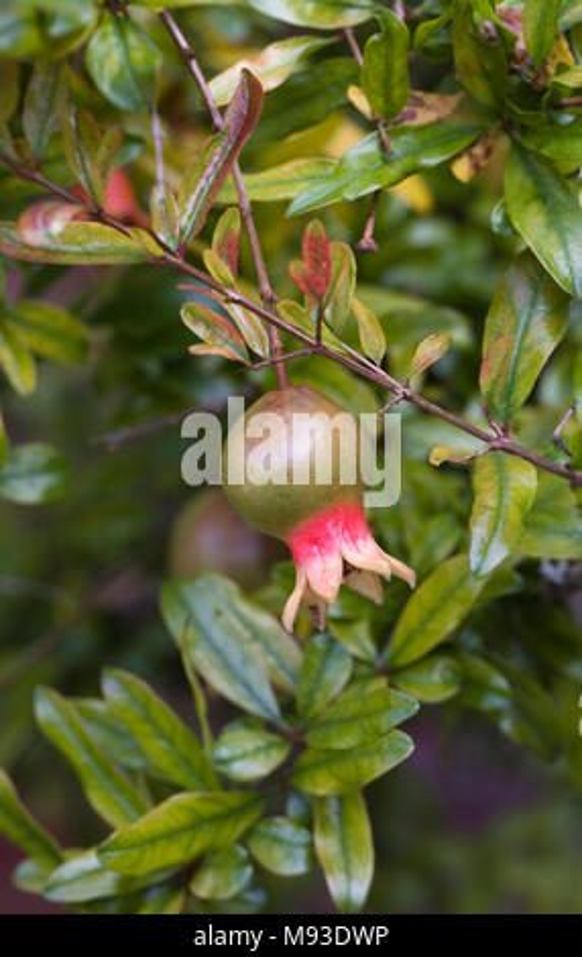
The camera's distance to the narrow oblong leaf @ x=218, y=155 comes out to 42 centimetres.
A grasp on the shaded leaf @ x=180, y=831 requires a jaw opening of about 2 centimetres.
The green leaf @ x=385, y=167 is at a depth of 45 centimetres.
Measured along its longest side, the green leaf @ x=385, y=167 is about 6 centimetres.
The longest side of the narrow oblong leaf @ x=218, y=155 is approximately 5 centimetres.
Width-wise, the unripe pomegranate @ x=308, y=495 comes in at 3 centimetres.
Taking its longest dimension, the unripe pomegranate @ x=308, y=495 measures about 6 centimetres.
